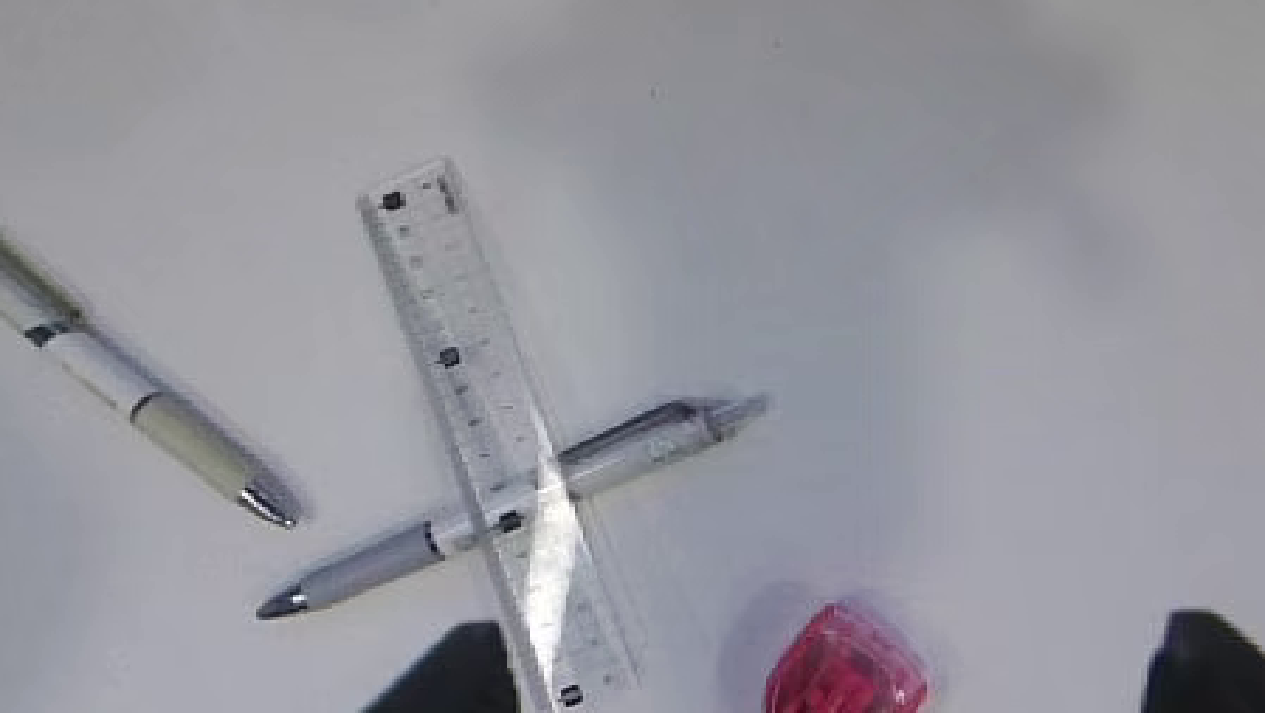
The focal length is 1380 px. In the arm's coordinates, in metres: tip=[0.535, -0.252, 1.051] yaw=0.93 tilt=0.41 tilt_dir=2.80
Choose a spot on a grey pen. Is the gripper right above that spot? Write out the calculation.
Grey pen: pixel (669, 432)
Going straight down, the gripper lands at: (923, 424)
Offset right in the image: about -0.070 m
Offset up in the image: about -0.002 m
Image right, in the arm's axes = (cos(yaw), sin(yaw)) = (cos(0.93), sin(0.93)) = (0.598, 0.802)
Image up, in the arm's axes = (-sin(yaw), cos(yaw)) = (-0.802, 0.598)
Move = offset right * image right + offset up * image up = -0.070 * (0.598, 0.802) + (-0.002) * (-0.802, 0.598) = (-0.040, -0.057) m
Goal = tip + move = (0.535, -0.252) + (-0.040, -0.057) = (0.495, -0.309) m
Length of the move = sqrt((-0.040)^2 + (-0.057)^2) = 0.070 m
Lined up (within 0.02 m)? 0.070 >= 0.02, so no
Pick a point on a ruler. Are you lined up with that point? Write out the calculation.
Ruler: pixel (562, 624)
Going straight down, the gripper lands at: (923, 424)
Offset right in the image: about -0.101 m
Offset up in the image: about -0.055 m
Image right, in the arm's axes = (cos(yaw), sin(yaw)) = (cos(0.93), sin(0.93)) = (0.598, 0.802)
Image up, in the arm's axes = (-sin(yaw), cos(yaw)) = (-0.802, 0.598)
Move = offset right * image right + offset up * image up = -0.101 * (0.598, 0.802) + (-0.055) * (-0.802, 0.598) = (-0.016, -0.114) m
Goal = tip + move = (0.535, -0.252) + (-0.016, -0.114) = (0.519, -0.366) m
Length of the move = sqrt((-0.016)^2 + (-0.114)^2) = 0.115 m
Lined up (within 0.02 m)? 0.115 >= 0.02, so no
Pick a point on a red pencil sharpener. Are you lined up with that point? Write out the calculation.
Red pencil sharpener: pixel (849, 686)
Going straight down, the gripper lands at: (923, 424)
Offset right in the image: about -0.019 m
Offset up in the image: about -0.068 m
Image right, in the arm's axes = (cos(yaw), sin(yaw)) = (cos(0.93), sin(0.93)) = (0.598, 0.802)
Image up, in the arm's axes = (-sin(yaw), cos(yaw)) = (-0.802, 0.598)
Move = offset right * image right + offset up * image up = -0.019 * (0.598, 0.802) + (-0.068) * (-0.802, 0.598) = (0.043, -0.056) m
Goal = tip + move = (0.535, -0.252) + (0.043, -0.056) = (0.578, -0.308) m
Length of the move = sqrt(0.043^2 + (-0.056)^2) = 0.071 m
Lined up (within 0.02 m)? 0.071 >= 0.02, so no
